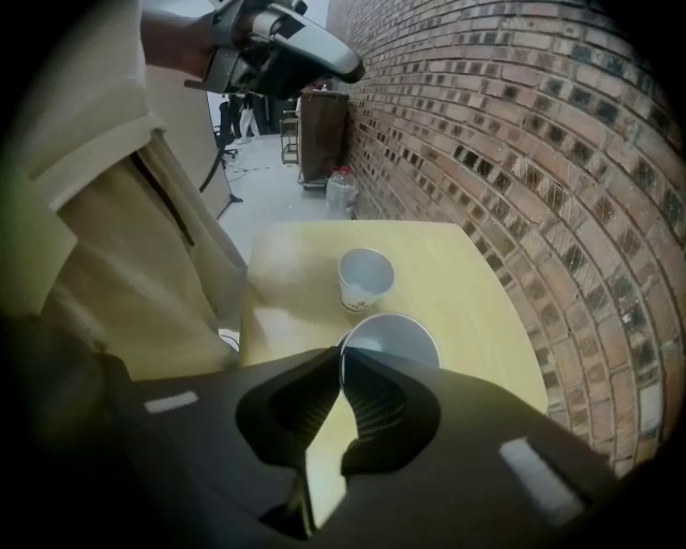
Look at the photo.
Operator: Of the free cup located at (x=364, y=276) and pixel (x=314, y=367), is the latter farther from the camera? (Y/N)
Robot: N
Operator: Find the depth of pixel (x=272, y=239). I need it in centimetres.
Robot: 32.9 centimeters
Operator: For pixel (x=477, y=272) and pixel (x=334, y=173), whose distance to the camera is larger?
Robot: pixel (x=334, y=173)
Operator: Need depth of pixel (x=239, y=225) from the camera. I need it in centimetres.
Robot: 137.3 centimeters
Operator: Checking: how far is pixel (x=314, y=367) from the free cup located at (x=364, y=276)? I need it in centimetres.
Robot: 17.6 centimeters
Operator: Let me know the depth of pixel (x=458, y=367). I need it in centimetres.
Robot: 21.4 centimeters
